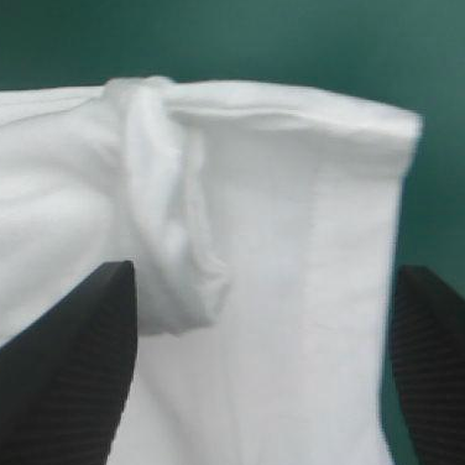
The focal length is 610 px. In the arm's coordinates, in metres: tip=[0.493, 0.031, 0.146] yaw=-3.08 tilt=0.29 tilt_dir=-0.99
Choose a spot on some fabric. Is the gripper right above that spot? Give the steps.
Fabric: pixel (246, 194)
Spot straight below the gripper: (289, 235)
Offset right in the picture ≈ -0.013 m
Offset up in the picture ≈ 0.013 m
Picture right, in the arm's axes = (cos(yaw), sin(yaw)) = (cos(-3.08), sin(-3.08)) = (-0.998, -0.062)
Picture up, in the arm's axes = (-sin(yaw), cos(yaw)) = (0.062, -0.998)
Move = offset right × picture right + offset up × picture up = -0.013 × (-0.998, -0.062) + 0.013 × (0.062, -0.998) = (0.014, -0.012) m
Goal = tip + move = (0.493, 0.031) + (0.014, -0.012) = (0.507, 0.019) m
Length of the move = √(0.014² + (-0.012)²) = 0.018 m
Lined up (within 0.02 m)? 0.018 < 0.02, so yes
